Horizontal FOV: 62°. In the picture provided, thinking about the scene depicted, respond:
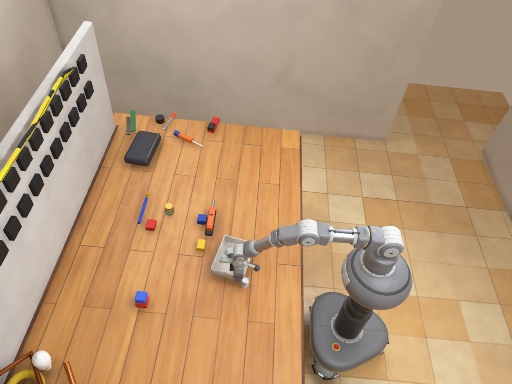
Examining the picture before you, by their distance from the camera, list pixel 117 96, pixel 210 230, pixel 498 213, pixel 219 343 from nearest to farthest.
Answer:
pixel 219 343
pixel 210 230
pixel 498 213
pixel 117 96

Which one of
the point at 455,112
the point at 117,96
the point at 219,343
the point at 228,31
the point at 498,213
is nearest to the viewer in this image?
the point at 219,343

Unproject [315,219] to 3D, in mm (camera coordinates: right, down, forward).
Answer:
(478, 221, 3393)

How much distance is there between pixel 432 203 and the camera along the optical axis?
3604 millimetres

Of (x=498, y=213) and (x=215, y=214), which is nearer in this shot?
(x=215, y=214)

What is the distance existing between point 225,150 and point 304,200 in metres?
1.020

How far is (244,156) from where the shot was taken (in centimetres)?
274.7

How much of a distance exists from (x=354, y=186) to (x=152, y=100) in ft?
6.540

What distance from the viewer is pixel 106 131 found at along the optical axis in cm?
266.3

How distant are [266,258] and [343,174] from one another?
1.744 metres

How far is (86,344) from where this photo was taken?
6.178 ft

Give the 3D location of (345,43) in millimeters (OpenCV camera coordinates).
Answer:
(713, -1182, 3360)

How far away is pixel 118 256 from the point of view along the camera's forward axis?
218.9 centimetres

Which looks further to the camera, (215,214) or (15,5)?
(15,5)

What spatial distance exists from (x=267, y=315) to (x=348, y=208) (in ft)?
5.531

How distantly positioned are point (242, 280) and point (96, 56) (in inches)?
58.84

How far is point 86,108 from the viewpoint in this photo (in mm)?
2317

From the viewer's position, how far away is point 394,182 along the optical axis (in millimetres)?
3735

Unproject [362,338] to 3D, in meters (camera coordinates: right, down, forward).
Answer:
(0.631, 0.867, 2.499)

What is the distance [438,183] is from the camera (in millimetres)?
3769

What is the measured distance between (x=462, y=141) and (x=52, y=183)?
3745 mm

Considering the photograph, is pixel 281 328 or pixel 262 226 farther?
pixel 262 226

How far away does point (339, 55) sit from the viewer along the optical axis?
3.441 m
